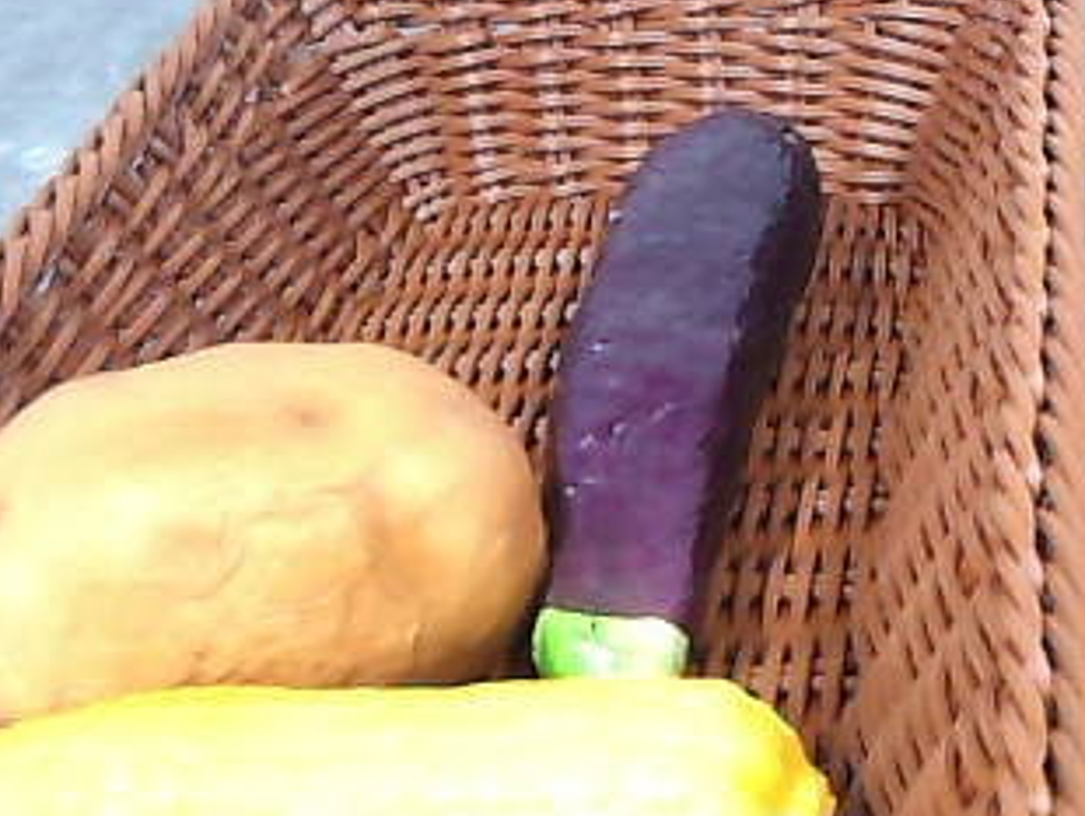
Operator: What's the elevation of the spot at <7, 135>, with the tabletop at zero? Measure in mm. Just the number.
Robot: 0
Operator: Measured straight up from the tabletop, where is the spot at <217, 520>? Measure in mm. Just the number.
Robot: 66
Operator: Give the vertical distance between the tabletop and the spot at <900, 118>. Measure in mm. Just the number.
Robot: 30
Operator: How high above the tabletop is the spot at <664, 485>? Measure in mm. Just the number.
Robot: 39
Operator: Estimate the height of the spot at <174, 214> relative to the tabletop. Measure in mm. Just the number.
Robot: 47
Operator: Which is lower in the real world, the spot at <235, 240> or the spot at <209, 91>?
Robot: spot at <235, 240>
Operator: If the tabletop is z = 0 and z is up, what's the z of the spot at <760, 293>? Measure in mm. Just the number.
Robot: 40
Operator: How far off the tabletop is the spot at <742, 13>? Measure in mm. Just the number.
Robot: 50
